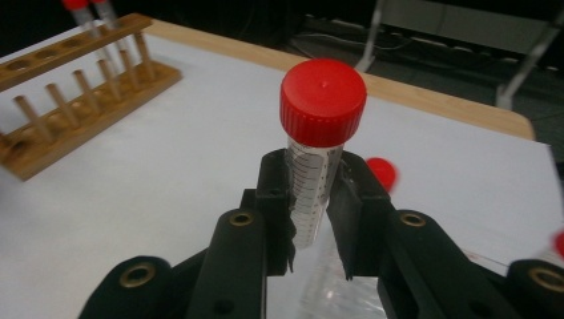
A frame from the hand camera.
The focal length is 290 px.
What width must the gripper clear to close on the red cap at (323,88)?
~16 mm

